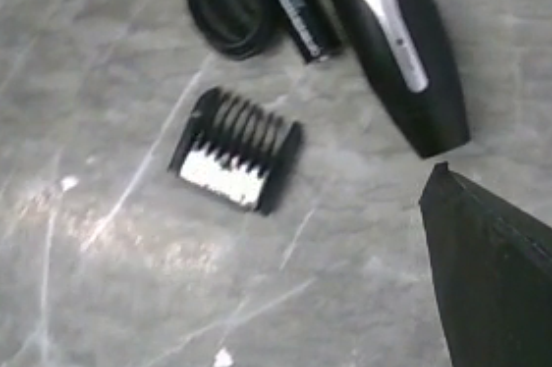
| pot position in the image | Not found. |
| loose comb attachment pixel | (x=236, y=150) |
